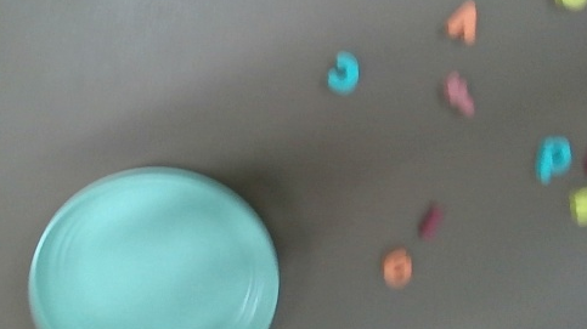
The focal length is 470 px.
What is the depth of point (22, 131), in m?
0.362
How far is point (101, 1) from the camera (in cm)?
34.3
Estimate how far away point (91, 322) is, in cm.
39.7
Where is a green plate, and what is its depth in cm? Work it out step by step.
Pixel: (154, 268)
Edges: (29, 282), (277, 282)
Apparent size = 277 - 29 = 248 px
Real size ≈ 19.6 cm
Distance = focal length * real size / apparent size = 470 * 19.6 / 248 = 37.1 cm
